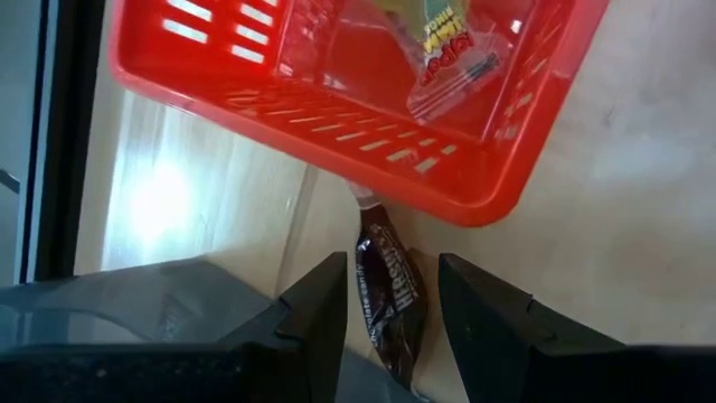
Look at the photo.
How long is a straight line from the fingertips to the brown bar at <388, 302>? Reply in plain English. Straight-line range from the fingertips to the brown bar at <388, 302>: 1.8cm.
